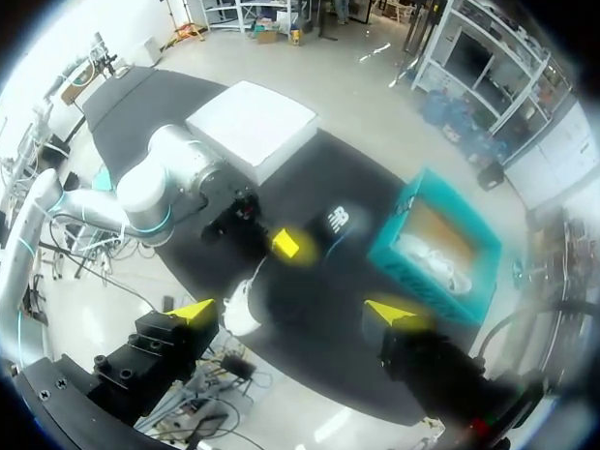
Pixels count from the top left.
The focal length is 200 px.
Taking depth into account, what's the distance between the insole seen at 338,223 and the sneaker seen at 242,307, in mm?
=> 293 millimeters
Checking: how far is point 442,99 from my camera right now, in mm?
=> 1420 millimeters
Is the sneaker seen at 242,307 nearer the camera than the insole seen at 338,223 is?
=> no
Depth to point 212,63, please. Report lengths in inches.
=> 84.6 inches
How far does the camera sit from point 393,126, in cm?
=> 173.5 centimeters
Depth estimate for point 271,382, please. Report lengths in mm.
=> 974 millimeters
